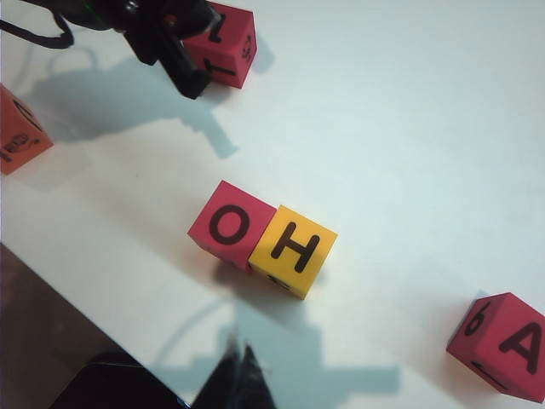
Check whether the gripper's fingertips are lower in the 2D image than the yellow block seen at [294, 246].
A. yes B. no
A
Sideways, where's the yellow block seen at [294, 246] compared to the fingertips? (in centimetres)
right: 1.8 centimetres
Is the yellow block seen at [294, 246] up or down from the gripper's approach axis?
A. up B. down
B
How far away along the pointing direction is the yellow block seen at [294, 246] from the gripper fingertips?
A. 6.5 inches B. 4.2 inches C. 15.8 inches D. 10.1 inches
A
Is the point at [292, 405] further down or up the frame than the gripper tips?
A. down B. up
A
